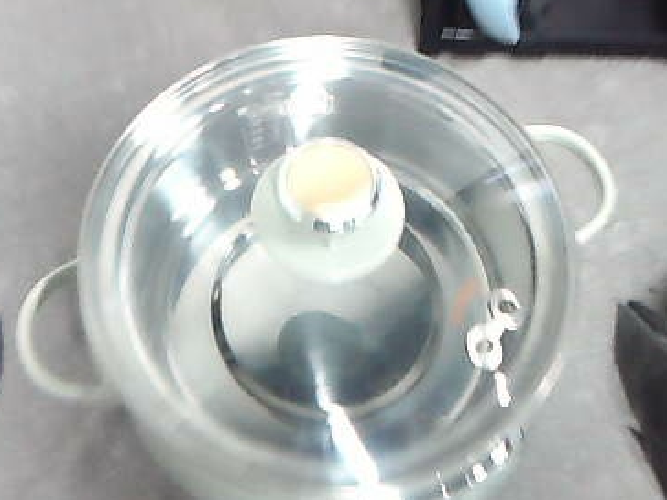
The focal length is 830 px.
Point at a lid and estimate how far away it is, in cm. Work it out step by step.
Position in the image: (352, 165)
Edge pixels: (87, 211), (567, 321)
Apparent size = sqrt((567 - 87)^2 + (321 - 211)^2) = 492 px
Physical size ≈ 24.0 cm
Depth = focal length * physical size / apparent size = 830 * 24.0 / 492 = 40.5 cm
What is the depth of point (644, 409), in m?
0.109
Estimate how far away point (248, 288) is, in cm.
50.4
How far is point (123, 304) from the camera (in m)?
0.405
